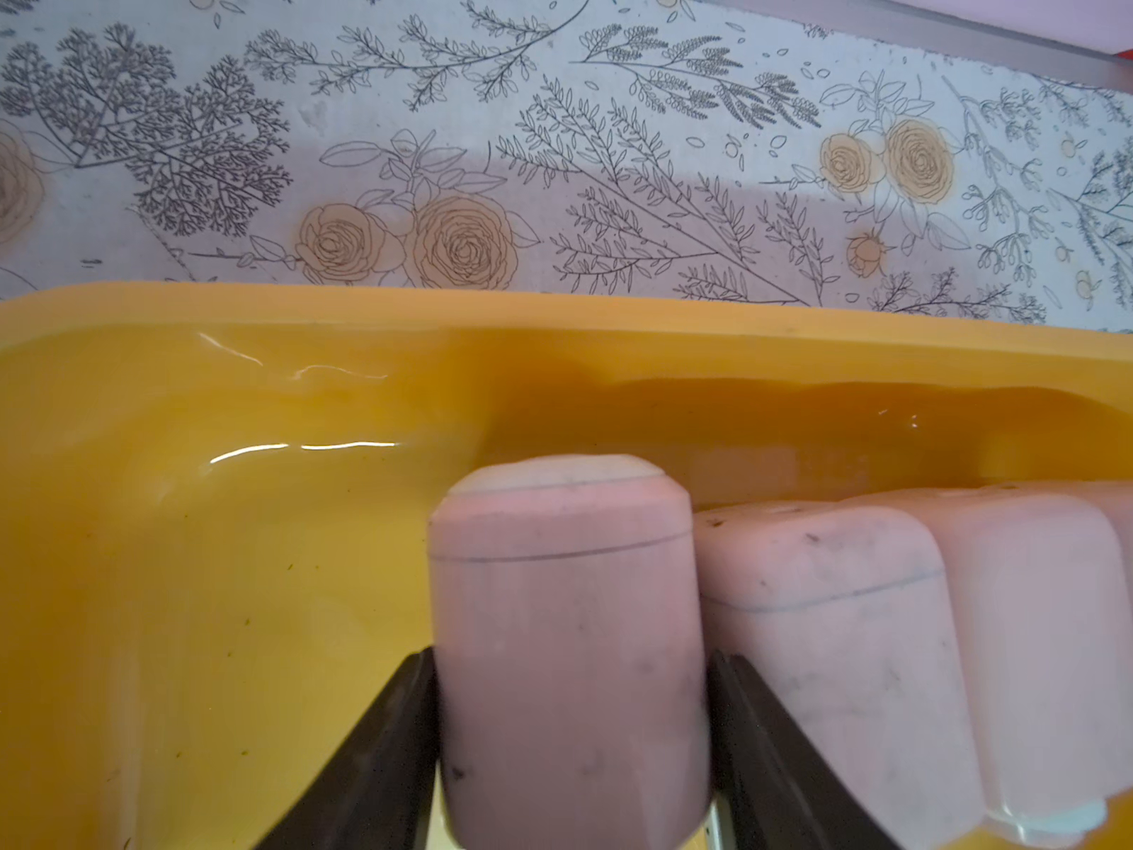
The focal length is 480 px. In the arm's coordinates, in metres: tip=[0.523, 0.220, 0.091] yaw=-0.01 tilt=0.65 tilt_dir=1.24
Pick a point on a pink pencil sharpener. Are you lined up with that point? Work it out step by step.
Pink pencil sharpener: pixel (565, 561)
Going straight down, the gripper lands at: (568, 689)
Offset right in the picture ≈ -0.005 m
Offset up in the picture ≈ 0.026 m
Picture right, in the arm's axes = (cos(yaw), sin(yaw)) = (cos(-0.01), sin(-0.01)) = (1.000, -0.010)
Picture up, in the arm's axes = (-sin(yaw), cos(yaw)) = (0.010, 1.000)
Move = offset right · picture right + offset up · picture up = -0.005 · (1.000, -0.010) + 0.026 · (0.010, 1.000) = (-0.005, 0.026) m
New position = tip + move = (0.523, 0.220) + (-0.005, 0.026) = (0.518, 0.246) m
Distance to move = √((-0.005)² + 0.026²) = 0.026 m
Lined up (within 0.02 m)? 0.026 ≥ 0.02, so no
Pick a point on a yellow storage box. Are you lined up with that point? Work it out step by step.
Yellow storage box: pixel (409, 310)
Going straight down, the gripper lands at: (568, 689)
Offset right in the picture ≈ -0.035 m
Offset up in the picture ≈ 0.071 m
Picture right, in the arm's axes = (cos(yaw), sin(yaw)) = (cos(-0.01), sin(-0.01)) = (1.000, -0.010)
Picture up, in the arm's axes = (-sin(yaw), cos(yaw)) = (0.010, 1.000)
Move = offset right · picture right + offset up · picture up = -0.035 · (1.000, -0.010) + 0.071 · (0.010, 1.000) = (-0.034, 0.071) m
New position = tip + move = (0.523, 0.220) + (-0.034, 0.071) = (0.489, 0.291) m
Distance to move = √((-0.034)² + 0.071²) = 0.079 m
Lined up (within 0.02 m)? 0.079 ≥ 0.02, so no
